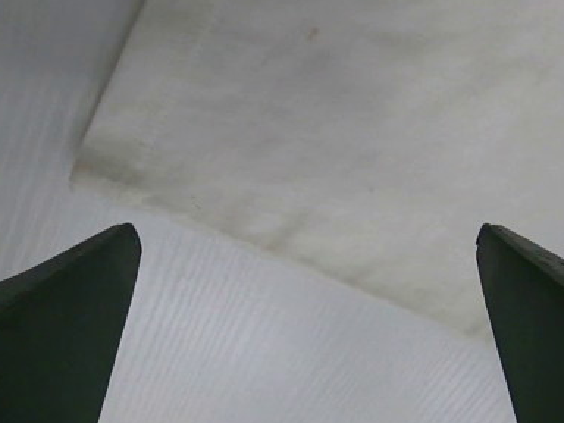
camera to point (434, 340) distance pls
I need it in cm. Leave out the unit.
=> 25
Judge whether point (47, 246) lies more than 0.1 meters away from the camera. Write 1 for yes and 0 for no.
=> 1
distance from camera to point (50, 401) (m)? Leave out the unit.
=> 0.11
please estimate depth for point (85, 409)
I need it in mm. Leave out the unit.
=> 122
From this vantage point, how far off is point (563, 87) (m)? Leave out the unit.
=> 0.20
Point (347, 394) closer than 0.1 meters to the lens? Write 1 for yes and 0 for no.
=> 0
